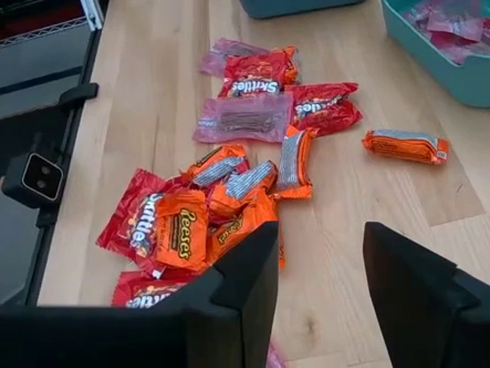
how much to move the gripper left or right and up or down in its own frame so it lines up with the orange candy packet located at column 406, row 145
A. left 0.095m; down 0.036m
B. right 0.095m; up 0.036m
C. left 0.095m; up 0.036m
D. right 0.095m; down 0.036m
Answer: D.
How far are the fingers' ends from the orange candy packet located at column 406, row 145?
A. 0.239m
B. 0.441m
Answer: A.
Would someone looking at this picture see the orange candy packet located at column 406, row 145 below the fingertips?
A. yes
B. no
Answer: B.
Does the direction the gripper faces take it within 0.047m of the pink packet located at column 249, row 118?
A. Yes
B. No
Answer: B.
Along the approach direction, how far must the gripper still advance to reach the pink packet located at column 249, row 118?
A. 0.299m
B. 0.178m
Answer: A.
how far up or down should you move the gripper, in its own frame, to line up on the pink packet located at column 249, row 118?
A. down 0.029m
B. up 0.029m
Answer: A.
